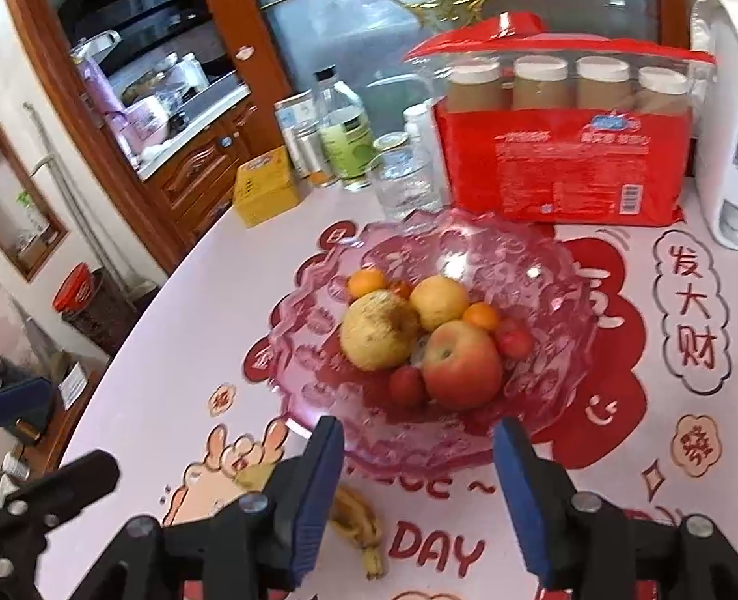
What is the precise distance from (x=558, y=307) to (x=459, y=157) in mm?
196

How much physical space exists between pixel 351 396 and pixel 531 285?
0.186 m

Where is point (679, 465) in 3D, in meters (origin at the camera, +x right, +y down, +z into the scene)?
(0.234, 0.125, 0.214)

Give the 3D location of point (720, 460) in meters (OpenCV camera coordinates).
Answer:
(0.271, 0.124, 0.199)

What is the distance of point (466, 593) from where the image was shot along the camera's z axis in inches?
8.51

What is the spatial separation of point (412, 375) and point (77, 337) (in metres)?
1.509

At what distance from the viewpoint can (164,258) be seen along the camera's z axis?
1.279 m

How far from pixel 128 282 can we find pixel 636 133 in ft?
5.482

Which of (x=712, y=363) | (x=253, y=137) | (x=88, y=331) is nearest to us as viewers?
(x=712, y=363)

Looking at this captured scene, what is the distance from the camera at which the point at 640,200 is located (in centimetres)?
35.3

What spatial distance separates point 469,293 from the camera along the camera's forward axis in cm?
37.9

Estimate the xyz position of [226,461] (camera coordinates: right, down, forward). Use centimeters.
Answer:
(-14.4, 15.5, 35.1)

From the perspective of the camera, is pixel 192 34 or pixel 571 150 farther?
pixel 192 34

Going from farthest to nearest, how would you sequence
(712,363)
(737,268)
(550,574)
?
1. (737,268)
2. (712,363)
3. (550,574)

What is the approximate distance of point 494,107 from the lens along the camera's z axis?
1.131 ft

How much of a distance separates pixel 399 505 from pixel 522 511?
8.91 inches

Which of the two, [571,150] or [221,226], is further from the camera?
[221,226]

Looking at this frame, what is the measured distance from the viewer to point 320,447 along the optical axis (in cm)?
10.0

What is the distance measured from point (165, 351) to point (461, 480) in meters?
0.419

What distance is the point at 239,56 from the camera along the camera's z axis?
0.581 m

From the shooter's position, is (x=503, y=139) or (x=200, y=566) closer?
(x=200, y=566)

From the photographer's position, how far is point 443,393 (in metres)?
0.288

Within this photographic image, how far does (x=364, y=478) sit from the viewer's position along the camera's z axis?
0.301 m
